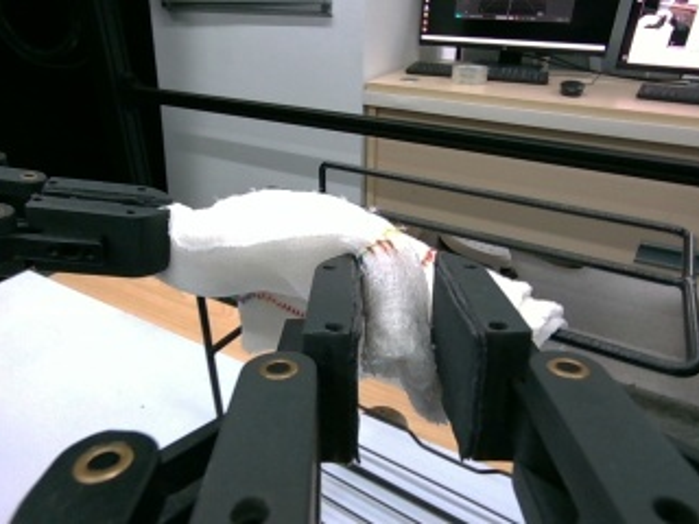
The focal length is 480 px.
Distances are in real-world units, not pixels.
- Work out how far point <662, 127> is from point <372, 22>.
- Close to 0.81 m.
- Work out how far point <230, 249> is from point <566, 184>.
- Close to 1.32 m.
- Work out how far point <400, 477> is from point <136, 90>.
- Close to 1.46 m.
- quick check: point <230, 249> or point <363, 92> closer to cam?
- That's point <230, 249>.
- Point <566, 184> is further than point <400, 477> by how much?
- About 0.89 m.
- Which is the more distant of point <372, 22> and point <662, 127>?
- Point <372, 22>, it's more distant.
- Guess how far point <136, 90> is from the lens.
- It's about 1.46 m away.
